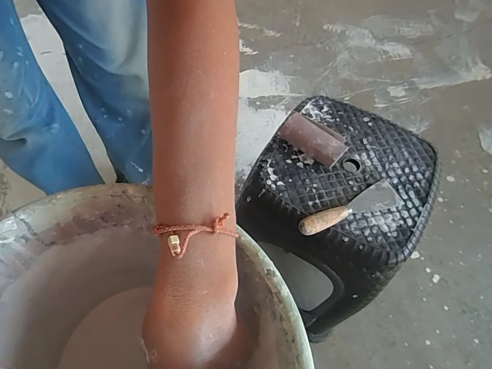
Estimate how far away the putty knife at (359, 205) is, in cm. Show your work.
Edge pixels: (298, 226), (396, 193)
Physical size across the view ≈ 15.5 cm
Size in the image = sqrt((396 - 298)^2 + (226 - 193)^2) = 103 px
Focal length ≈ 320 px
Depth = focal length * physical size / size in the image = 320 * 15.5 / 103 = 48.2 cm
